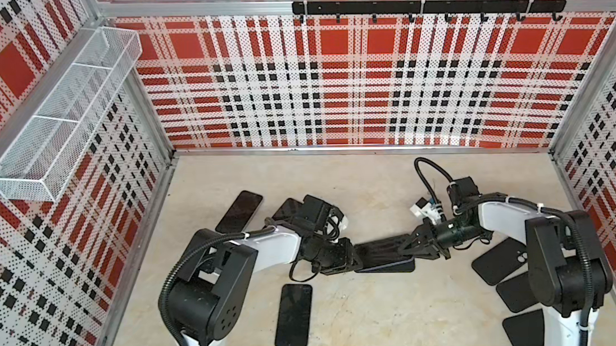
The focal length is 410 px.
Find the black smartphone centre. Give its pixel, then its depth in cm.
(292, 332), 88.3 cm
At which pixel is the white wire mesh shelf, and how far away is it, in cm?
(37, 165), 69.2 cm
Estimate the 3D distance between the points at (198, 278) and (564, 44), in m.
0.979
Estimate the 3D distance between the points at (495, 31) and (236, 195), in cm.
77.8
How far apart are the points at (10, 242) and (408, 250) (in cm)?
74.9
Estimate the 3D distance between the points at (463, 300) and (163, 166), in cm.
94.5
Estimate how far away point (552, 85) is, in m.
1.107
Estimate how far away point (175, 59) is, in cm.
103.6
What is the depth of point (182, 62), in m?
1.044
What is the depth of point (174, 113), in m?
1.171
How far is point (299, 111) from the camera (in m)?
1.194
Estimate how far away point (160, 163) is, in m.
1.259
